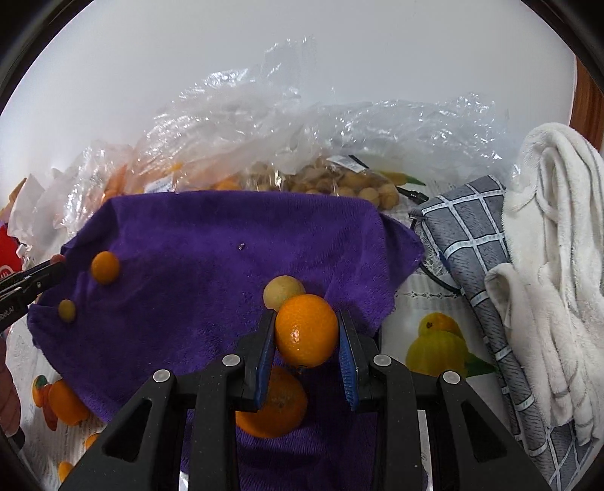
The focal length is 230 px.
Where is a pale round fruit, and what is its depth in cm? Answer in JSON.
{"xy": [281, 289], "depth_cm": 14.1}
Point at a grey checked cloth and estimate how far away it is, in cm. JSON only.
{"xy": [471, 241], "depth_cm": 14.9}
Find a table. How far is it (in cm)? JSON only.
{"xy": [419, 302], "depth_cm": 16.1}
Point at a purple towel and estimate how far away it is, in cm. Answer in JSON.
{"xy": [211, 241], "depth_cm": 20.3}
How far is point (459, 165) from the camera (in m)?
0.18
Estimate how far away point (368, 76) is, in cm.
16.6
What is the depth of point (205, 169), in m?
0.21
